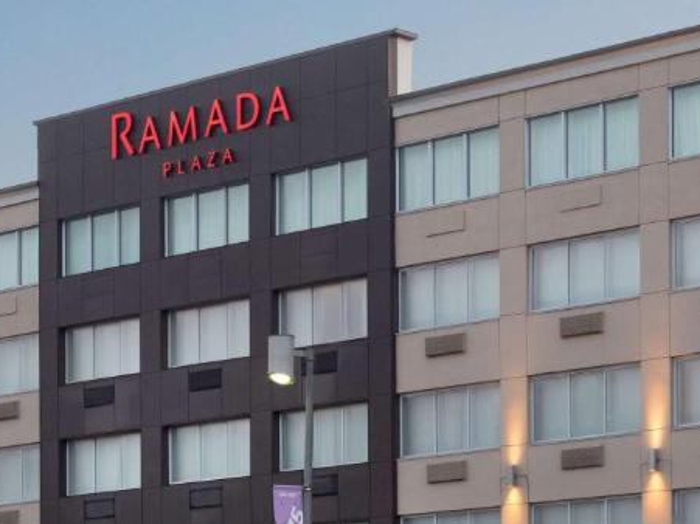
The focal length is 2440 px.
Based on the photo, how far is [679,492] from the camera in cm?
5782

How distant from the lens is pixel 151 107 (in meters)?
69.5

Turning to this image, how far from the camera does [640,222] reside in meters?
58.9

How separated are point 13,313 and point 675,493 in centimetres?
2379

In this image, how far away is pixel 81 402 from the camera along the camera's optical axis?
7082 cm

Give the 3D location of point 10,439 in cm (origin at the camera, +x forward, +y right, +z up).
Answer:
(7289, -1022, -534)

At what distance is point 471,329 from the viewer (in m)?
62.0

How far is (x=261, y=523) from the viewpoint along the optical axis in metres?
65.7

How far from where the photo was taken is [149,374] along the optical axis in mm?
68908

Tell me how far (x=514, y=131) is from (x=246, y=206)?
9066 millimetres

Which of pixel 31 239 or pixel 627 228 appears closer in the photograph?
pixel 627 228

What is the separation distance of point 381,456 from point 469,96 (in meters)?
9.57

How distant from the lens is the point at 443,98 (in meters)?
62.8

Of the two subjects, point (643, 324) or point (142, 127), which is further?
point (142, 127)

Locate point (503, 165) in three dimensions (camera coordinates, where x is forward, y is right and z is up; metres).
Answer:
(61.56, 3.84, 2.43)

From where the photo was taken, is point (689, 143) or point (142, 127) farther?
point (142, 127)

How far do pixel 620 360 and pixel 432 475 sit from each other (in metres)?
6.34

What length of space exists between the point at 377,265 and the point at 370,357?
240 centimetres

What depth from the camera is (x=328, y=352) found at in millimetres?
64855

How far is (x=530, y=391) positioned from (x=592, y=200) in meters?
5.01

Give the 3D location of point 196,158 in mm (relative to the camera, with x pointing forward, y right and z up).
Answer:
(68099, -4288, 2884)
